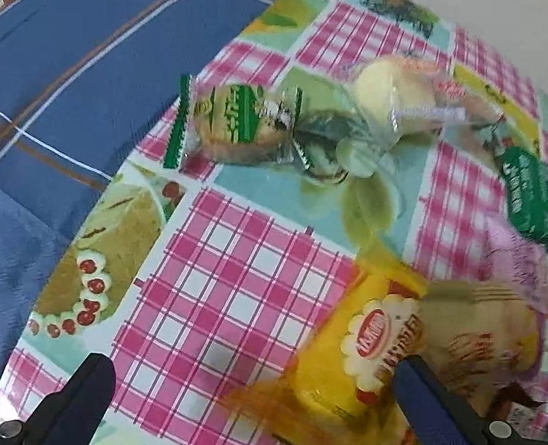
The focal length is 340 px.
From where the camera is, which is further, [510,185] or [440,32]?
[440,32]

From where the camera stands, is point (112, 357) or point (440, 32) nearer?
point (112, 357)

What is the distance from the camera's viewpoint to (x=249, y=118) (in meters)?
0.179

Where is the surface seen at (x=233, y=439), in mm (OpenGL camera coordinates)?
(-17, -99, -133)

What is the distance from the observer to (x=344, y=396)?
4.16 inches

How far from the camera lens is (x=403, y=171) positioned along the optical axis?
0.690 feet

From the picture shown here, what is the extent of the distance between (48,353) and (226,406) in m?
0.093

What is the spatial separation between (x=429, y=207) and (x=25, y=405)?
26.0 centimetres

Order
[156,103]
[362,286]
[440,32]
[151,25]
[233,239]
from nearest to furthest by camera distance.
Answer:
[362,286] → [233,239] → [156,103] → [151,25] → [440,32]

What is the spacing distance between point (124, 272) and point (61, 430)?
101 mm

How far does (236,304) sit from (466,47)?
35.2cm

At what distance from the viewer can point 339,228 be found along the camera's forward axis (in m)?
0.184

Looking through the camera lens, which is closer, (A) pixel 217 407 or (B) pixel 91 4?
(A) pixel 217 407

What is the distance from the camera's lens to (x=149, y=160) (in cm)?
18.1

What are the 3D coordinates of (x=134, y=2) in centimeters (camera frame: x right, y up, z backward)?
(-12.2, 20.7, -24.6)

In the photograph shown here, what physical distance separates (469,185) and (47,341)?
0.926 feet

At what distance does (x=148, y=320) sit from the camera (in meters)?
0.149

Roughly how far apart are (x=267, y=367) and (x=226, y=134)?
0.118m

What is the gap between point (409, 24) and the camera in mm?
284

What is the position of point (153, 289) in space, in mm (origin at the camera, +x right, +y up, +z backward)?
(-58, -32, -155)

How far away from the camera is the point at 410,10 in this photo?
11.66 inches

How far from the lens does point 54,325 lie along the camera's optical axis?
13.8 cm

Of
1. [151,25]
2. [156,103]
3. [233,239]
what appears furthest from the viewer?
[151,25]
